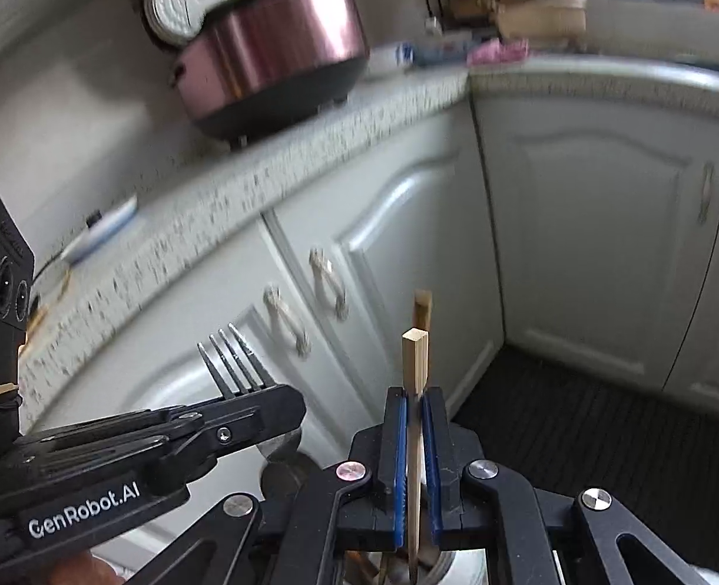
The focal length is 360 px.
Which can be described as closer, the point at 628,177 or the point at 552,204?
the point at 628,177

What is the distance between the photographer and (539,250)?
0.680 m

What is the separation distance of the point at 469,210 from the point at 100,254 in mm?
603

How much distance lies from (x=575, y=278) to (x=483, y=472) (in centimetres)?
71.6

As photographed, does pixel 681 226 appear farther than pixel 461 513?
Yes

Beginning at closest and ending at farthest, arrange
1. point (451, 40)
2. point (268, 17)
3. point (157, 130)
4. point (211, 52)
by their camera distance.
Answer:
point (268, 17)
point (211, 52)
point (157, 130)
point (451, 40)

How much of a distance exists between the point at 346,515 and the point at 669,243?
2.176 feet

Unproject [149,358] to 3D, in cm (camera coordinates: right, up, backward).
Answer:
(-20.7, -6.1, -30.9)

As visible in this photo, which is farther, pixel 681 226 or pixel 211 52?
pixel 681 226

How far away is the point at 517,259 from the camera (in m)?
0.739

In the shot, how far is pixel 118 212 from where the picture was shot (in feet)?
1.379

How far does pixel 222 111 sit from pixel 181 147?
1.001 ft

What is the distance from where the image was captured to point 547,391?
824mm

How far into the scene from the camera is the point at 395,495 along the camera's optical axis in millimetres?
71

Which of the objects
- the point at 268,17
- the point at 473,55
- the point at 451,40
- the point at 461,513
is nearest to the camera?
the point at 461,513

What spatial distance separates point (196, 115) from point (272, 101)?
15.5 centimetres

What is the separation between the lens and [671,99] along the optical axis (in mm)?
301

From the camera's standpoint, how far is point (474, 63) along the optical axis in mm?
562

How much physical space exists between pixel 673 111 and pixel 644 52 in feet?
1.825

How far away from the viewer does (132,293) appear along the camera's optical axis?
270mm

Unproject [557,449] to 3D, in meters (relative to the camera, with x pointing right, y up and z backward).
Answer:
(0.453, -0.367, -0.697)

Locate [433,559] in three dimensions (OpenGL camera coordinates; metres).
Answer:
(0.033, -0.136, -0.146)

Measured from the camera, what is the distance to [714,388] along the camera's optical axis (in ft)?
1.620
